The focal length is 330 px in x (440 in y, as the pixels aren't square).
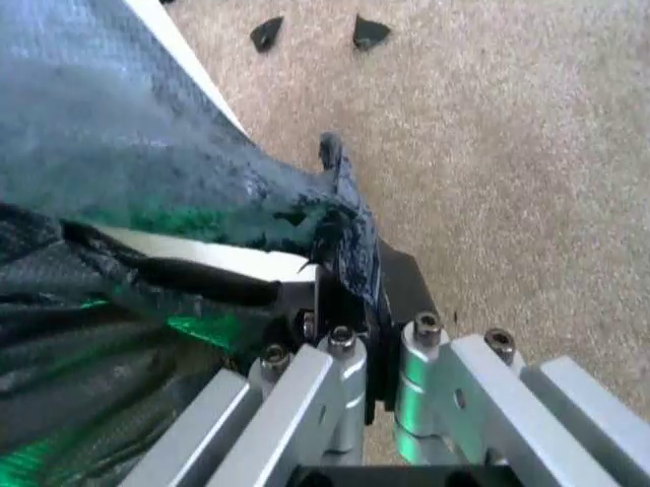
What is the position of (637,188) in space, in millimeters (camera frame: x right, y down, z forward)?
(251, -34, 259)

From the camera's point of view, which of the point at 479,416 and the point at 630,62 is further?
the point at 630,62

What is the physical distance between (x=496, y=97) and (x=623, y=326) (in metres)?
0.18

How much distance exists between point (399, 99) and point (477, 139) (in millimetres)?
87

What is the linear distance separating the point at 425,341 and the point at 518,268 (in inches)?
9.01

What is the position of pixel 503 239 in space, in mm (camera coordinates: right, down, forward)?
(157, -3, 282)

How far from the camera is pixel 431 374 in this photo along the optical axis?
8.7 cm

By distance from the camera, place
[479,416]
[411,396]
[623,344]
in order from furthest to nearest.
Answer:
[623,344], [411,396], [479,416]

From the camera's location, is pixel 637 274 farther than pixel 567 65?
No

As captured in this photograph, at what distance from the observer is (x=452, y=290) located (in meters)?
0.29

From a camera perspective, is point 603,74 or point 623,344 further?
point 603,74

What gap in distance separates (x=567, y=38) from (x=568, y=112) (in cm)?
6.0

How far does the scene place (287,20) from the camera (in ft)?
1.44

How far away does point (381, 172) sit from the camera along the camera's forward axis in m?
0.34

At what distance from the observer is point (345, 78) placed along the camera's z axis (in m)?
0.38

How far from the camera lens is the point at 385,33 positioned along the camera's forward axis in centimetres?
37.6

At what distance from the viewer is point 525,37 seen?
320 mm

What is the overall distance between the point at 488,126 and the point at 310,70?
21.0cm

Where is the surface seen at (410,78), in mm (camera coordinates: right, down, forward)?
(96, -134, 353)

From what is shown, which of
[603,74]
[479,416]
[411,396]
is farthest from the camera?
[603,74]

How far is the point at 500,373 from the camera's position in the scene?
71mm

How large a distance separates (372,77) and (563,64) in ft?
0.59

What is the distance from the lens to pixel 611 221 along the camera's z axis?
10.19 inches
